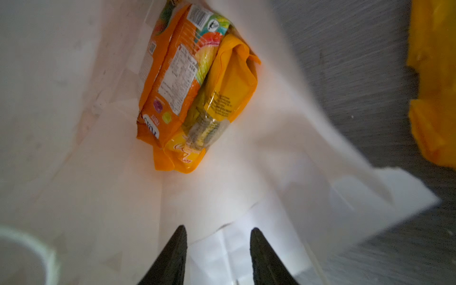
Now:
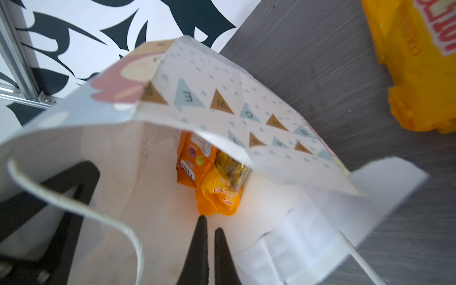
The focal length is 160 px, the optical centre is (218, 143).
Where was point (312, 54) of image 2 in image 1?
[326, 33]
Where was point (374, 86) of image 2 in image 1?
[390, 93]
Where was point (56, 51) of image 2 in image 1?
out of view
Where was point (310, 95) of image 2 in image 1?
[310, 86]
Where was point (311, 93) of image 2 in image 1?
[312, 84]
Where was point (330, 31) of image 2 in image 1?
[355, 8]
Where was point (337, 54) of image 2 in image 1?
[356, 40]
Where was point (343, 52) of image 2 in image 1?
[364, 41]
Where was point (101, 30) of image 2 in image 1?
out of view
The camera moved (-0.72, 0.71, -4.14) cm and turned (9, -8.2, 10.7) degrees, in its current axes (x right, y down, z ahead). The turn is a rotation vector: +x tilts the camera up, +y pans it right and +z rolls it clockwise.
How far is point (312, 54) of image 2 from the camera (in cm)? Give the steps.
Same point in image 1: (326, 33)
Lens distortion: small, but non-square pixels can throw off triangulation
Estimated depth ≈ 20.0 cm
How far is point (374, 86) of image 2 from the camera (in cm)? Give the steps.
Same point in image 1: (390, 93)
Lens distortion: small
Without the rotation = (390, 93) rotated by (-9, 8.2, -10.7) degrees = (423, 76)
Shift in x = 423 − 374 = 49 px
Pixels from centre = 423 − 218 = 205 px
Depth = (focal length × move right − pixels from centre × move ahead) ÷ shift = (160 × (-0.72) − 205 × (-4.14)) ÷ 49 = (-115.2 − (-848.7)) ÷ 49 = 733.5 ÷ 49 = 15.0 cm
